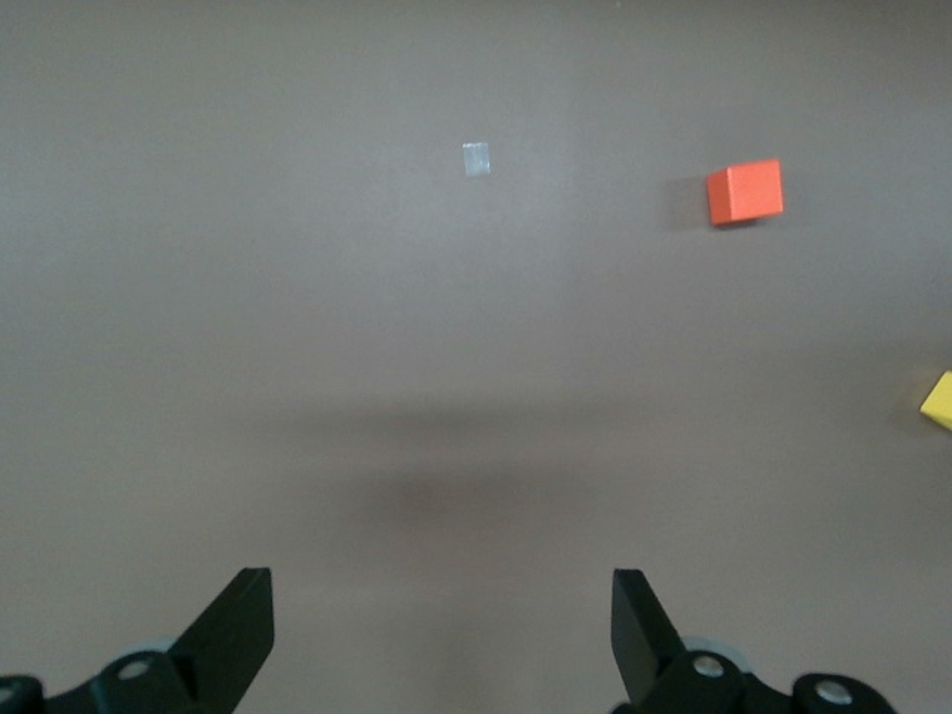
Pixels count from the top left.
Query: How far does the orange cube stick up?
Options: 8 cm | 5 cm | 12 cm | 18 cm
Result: 5 cm
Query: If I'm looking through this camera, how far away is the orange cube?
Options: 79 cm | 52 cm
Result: 52 cm
